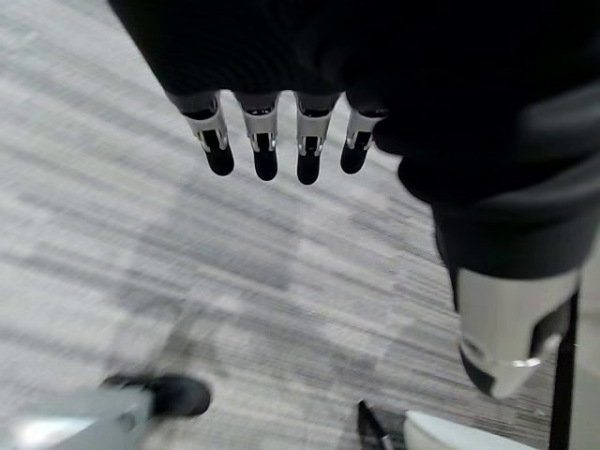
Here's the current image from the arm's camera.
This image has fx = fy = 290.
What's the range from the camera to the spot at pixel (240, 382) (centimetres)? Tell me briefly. Maybe 57.9 centimetres.
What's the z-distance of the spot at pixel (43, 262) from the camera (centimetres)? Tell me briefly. Looks like 50.9 centimetres.
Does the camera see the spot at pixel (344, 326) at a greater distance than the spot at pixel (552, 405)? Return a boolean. False
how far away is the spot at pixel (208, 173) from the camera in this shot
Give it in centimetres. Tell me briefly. Somewhere near 63.3 centimetres.
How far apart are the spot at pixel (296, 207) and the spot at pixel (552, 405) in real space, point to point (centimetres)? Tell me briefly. Approximately 94.7 centimetres.
